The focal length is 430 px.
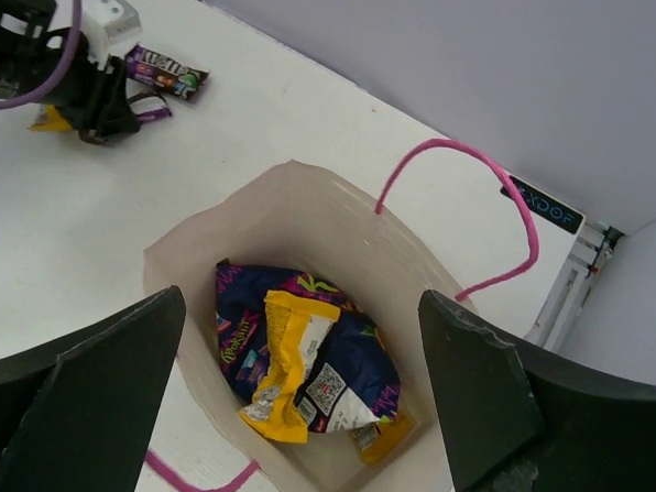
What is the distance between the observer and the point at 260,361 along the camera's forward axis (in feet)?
1.26

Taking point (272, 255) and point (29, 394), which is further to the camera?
point (272, 255)

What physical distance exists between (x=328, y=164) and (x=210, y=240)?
32.3 centimetres

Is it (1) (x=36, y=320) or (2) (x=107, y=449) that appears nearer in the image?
(2) (x=107, y=449)

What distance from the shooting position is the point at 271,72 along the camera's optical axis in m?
0.64

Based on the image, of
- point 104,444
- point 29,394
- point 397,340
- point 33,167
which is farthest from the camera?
point 33,167

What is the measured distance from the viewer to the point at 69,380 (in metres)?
0.08

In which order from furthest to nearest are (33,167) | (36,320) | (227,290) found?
1. (33,167)
2. (36,320)
3. (227,290)

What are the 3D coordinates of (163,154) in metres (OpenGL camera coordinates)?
(-0.225, 0.125, -0.584)

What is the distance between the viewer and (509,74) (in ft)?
1.60

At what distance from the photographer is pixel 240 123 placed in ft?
1.99

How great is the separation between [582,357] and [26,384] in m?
0.54

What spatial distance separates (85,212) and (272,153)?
0.838 feet

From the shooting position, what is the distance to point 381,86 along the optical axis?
2.046 feet

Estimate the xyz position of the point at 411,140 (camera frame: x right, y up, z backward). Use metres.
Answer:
(0.116, 0.148, -0.607)

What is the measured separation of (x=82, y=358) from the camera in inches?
3.35

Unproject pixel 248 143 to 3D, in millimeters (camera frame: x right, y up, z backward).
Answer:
(-110, 141, -596)

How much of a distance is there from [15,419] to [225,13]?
747 millimetres

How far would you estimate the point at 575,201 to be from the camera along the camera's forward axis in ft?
1.89

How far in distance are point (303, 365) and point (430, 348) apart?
22.9cm

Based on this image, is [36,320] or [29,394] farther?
[36,320]

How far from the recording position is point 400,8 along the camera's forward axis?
505 millimetres

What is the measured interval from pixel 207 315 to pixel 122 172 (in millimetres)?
314
